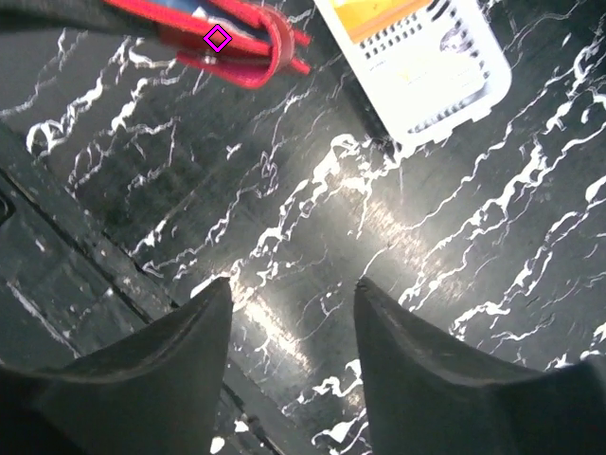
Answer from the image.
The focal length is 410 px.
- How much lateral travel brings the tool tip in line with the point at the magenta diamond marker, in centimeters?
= left: 2.0
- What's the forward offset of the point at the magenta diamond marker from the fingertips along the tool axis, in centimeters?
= 3.1
